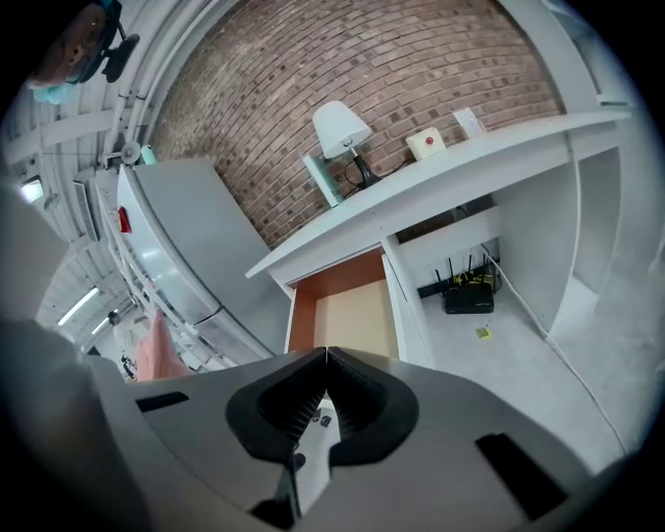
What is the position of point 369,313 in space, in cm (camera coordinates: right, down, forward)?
(9.9, 11.3, 38.5)

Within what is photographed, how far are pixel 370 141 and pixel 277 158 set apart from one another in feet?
1.56

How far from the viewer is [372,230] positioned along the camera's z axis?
28.7 cm

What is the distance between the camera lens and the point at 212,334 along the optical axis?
2.227 ft

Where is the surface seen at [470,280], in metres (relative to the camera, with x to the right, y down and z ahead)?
(0.781, 0.063, 0.707)

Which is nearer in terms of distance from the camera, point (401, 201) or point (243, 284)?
point (401, 201)

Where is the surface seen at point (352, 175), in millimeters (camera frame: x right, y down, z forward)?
(106, -448, 680)

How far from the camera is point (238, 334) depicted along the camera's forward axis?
59.2 cm

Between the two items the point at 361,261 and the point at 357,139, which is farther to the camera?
the point at 357,139

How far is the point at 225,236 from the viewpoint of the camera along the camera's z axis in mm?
706

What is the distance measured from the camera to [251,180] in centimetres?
80.1

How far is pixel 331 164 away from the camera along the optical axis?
2.214ft

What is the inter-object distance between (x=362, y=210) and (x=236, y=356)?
1027 millimetres

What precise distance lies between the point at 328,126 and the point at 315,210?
42.9 centimetres

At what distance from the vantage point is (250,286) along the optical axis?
0.74m

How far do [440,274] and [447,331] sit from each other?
0.30 meters

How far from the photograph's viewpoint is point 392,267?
0.32 m

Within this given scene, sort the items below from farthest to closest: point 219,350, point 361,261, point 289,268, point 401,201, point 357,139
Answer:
point 219,350, point 357,139, point 289,268, point 361,261, point 401,201

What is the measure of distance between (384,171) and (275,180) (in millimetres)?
573

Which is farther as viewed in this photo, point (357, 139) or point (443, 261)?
point (443, 261)

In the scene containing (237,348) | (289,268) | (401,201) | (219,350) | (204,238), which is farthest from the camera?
(219,350)

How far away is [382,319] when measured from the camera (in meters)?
0.36

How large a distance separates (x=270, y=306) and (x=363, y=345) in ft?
1.98
